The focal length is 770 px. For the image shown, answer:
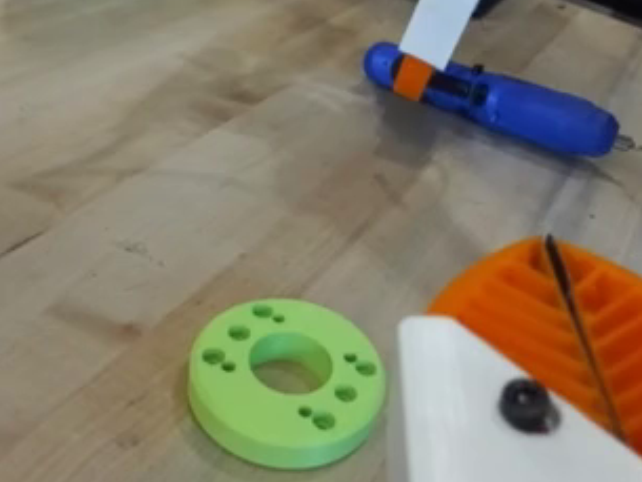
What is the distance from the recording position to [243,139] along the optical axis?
0.517 meters

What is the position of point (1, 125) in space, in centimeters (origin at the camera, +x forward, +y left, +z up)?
(48.5, 19.8, 7.2)

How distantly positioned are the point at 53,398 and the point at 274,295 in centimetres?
12.0

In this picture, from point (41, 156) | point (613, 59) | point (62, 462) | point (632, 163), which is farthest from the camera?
point (613, 59)

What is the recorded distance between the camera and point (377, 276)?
0.429m

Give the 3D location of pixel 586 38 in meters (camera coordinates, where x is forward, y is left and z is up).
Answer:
(0.774, -0.275, 0.209)

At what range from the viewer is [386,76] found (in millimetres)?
598

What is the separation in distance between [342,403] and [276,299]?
86 millimetres

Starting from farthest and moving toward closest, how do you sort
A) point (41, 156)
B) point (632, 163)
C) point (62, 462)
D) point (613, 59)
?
point (613, 59) → point (632, 163) → point (41, 156) → point (62, 462)

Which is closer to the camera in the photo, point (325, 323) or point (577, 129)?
point (325, 323)

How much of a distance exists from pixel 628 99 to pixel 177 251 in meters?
0.455

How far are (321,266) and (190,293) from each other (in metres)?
0.075

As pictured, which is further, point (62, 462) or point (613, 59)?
point (613, 59)

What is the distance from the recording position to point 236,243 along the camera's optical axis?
0.432 metres

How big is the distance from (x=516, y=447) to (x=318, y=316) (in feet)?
0.880

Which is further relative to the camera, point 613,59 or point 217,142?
point 613,59

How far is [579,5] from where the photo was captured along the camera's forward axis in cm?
85.3

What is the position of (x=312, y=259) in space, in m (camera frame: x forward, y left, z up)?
(0.431, 0.004, -0.010)

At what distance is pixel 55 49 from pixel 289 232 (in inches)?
9.96

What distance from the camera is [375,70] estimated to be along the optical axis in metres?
0.600

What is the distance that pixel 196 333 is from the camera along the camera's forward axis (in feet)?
1.231

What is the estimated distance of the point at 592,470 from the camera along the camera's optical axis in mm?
100

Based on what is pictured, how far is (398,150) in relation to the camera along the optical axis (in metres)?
0.538
